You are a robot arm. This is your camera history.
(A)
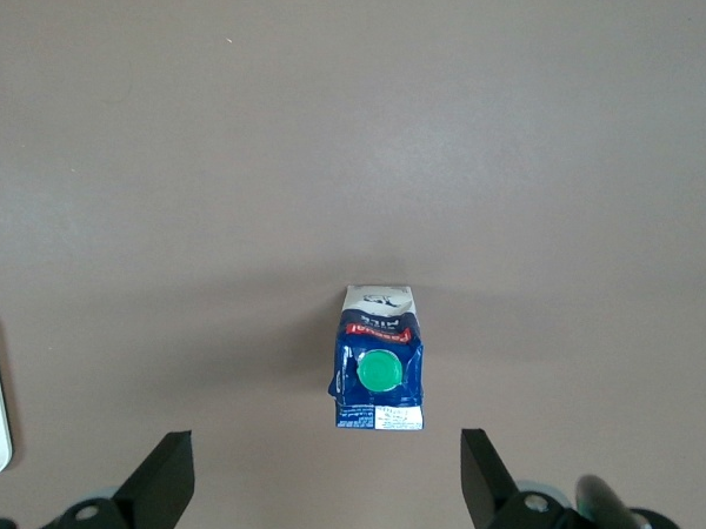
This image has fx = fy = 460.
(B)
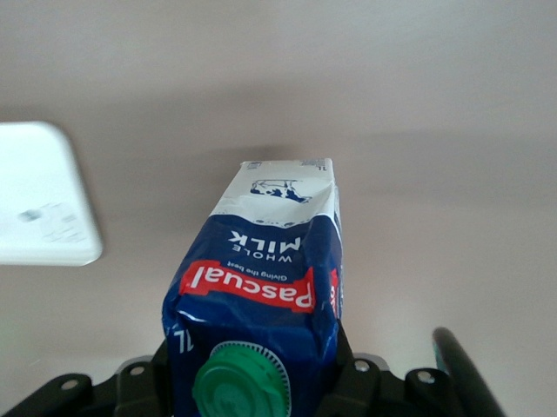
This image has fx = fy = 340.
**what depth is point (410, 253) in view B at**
roughly 18.3 inches

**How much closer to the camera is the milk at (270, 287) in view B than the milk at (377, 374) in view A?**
8.6 inches

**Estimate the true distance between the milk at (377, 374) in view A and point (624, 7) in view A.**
roughly 19.1 inches

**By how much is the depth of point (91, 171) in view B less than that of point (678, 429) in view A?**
3.4 inches

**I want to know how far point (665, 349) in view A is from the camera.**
roughly 21.4 inches

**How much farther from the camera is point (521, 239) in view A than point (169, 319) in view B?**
16.3 inches

